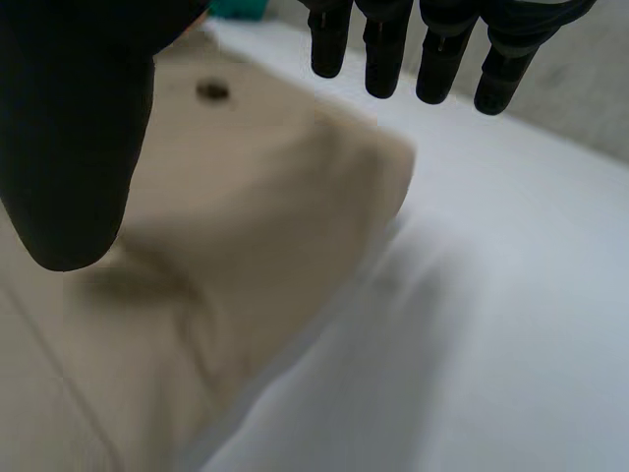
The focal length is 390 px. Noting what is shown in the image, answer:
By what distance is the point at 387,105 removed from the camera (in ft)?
1.55

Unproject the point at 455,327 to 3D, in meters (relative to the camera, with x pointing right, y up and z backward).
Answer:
(0.076, -0.050, -0.204)

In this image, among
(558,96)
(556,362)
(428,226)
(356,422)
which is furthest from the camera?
(558,96)

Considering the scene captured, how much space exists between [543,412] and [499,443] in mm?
33

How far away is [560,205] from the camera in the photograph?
356mm

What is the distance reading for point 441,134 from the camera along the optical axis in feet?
1.43

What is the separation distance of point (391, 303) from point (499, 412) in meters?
0.07

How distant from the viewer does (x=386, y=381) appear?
0.17 m

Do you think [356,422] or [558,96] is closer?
[356,422]

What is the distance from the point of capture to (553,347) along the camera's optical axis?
0.684ft

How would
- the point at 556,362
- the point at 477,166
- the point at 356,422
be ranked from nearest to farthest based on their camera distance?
the point at 356,422 → the point at 556,362 → the point at 477,166

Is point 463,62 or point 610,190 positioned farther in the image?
point 463,62

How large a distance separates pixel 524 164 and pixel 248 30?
47.6 cm

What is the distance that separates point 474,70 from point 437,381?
1.898ft

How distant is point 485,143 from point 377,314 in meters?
0.33

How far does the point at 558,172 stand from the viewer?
428mm

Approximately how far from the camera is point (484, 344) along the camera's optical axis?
19.9 cm

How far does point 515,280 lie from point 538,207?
12.6 centimetres

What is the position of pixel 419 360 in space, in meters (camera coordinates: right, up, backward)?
(0.051, -0.061, -0.183)

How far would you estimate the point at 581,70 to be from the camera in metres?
0.53

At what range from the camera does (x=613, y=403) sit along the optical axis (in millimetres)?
187

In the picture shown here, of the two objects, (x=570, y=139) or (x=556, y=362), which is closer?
(x=556, y=362)

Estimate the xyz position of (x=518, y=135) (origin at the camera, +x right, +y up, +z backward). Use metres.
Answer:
(0.272, 0.128, -0.505)
